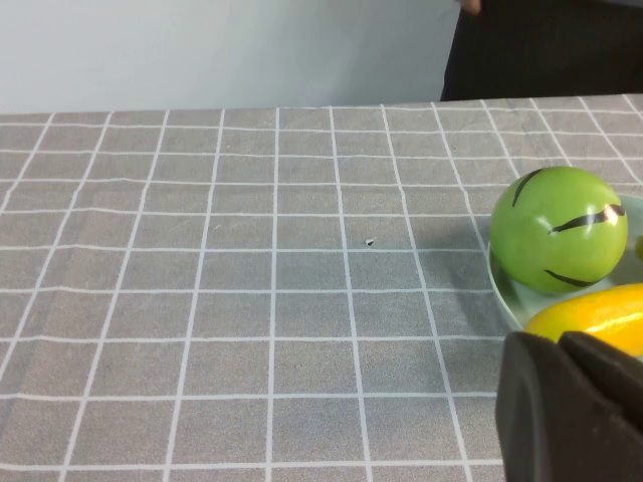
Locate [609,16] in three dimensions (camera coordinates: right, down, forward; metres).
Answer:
(0.285, -0.234, 0.601)

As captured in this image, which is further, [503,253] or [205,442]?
[503,253]

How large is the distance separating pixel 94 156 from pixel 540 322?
0.359 metres

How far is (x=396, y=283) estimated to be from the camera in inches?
15.75

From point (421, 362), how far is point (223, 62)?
0.581 meters

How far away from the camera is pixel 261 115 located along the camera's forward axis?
551 millimetres

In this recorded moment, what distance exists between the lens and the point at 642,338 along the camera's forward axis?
0.323 meters

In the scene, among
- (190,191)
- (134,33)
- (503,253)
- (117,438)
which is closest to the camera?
(117,438)

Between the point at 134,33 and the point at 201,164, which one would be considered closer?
the point at 201,164

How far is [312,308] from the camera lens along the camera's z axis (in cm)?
38.0

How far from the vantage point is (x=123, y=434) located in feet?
1.019

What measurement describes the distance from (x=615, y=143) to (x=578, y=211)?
232 millimetres

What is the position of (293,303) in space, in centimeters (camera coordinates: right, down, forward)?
(-1.5, 3.1, 38.2)

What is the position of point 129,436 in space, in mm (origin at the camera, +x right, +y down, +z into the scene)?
(-95, 92, 310)

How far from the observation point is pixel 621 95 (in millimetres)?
607

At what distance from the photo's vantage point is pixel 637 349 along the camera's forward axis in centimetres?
32.3

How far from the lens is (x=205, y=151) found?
0.504 m

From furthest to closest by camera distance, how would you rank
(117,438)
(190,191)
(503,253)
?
(190,191), (503,253), (117,438)

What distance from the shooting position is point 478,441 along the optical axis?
1.041 feet

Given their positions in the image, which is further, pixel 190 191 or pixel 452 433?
pixel 190 191

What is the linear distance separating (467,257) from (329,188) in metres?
0.121

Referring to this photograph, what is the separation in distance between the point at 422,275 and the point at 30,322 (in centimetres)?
24.4

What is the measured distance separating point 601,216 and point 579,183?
2.3cm
